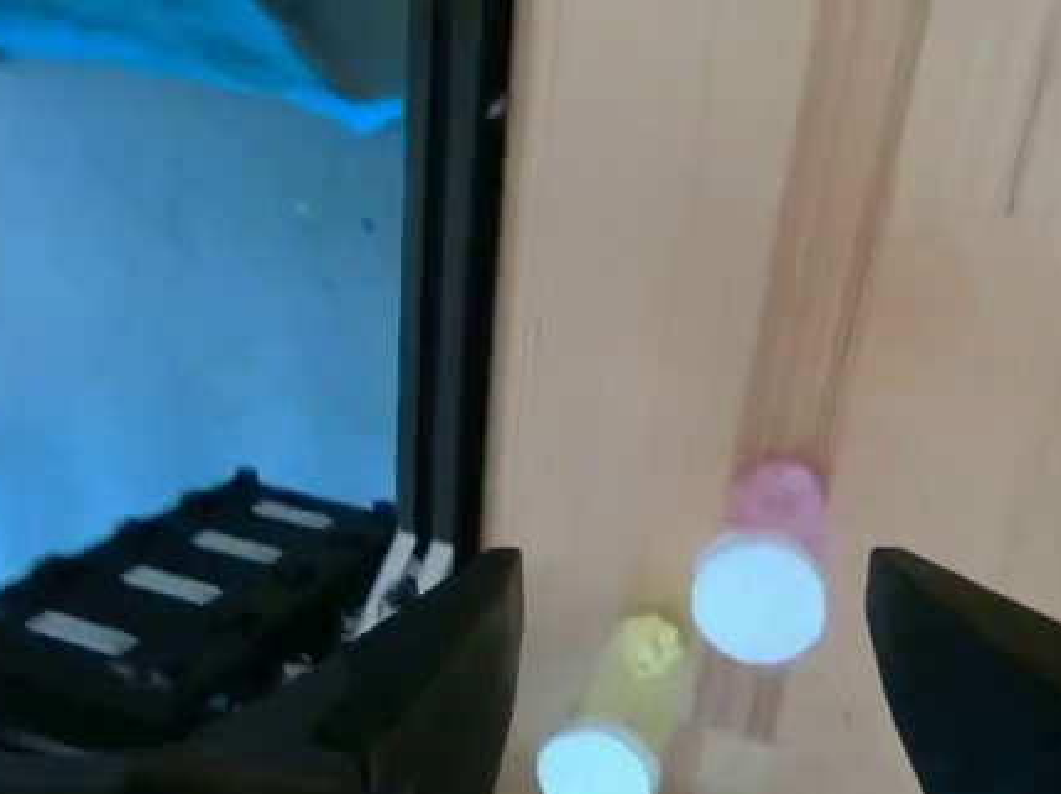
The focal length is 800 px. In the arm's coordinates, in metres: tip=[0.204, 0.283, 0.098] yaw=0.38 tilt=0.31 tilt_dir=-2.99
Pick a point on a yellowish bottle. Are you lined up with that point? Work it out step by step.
Yellowish bottle: pixel (602, 745)
Spot straight below the gripper: (802, 400)
Offset right in the image ≈ -0.030 m
Offset up in the image ≈ -0.061 m
Image right, in the arm's axes = (cos(yaw), sin(yaw)) = (cos(0.38), sin(0.38)) = (0.929, 0.371)
Image up, in the arm's axes = (-sin(yaw), cos(yaw)) = (-0.371, 0.929)
Move = offset right × image right + offset up × image up = -0.030 × (0.929, 0.371) + (-0.061) × (-0.371, 0.929) = (-0.005, -0.068) m
Target = tip + move = (0.204, 0.283) + (-0.005, -0.068) = (0.199, 0.215) m
Length of the move = √((-0.005)² + (-0.068)²) = 0.068 m
Lined up (within 0.02 m)? 0.068 ≥ 0.02, so no
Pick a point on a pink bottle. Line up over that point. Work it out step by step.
Pink bottle: pixel (762, 582)
Spot straight below the gripper: (802, 400)
Offset right in the image ≈ 0.002 m
Offset up in the image ≈ -0.019 m
Image right, in the arm's axes = (cos(yaw), sin(yaw)) = (cos(0.38), sin(0.38)) = (0.929, 0.371)
Image up, in the arm's axes = (-sin(yaw), cos(yaw)) = (-0.371, 0.929)
Move = offset right × image right + offset up × image up = 0.002 × (0.929, 0.371) + (-0.019) × (-0.371, 0.929) = (0.009, -0.017) m
Target = tip + move = (0.204, 0.283) + (0.009, -0.017) = (0.213, 0.266) m
Length of the move = √(0.009² + (-0.017)²) = 0.019 m
Lined up before the move (within 0.02 m)? 0.019 < 0.02, so yes
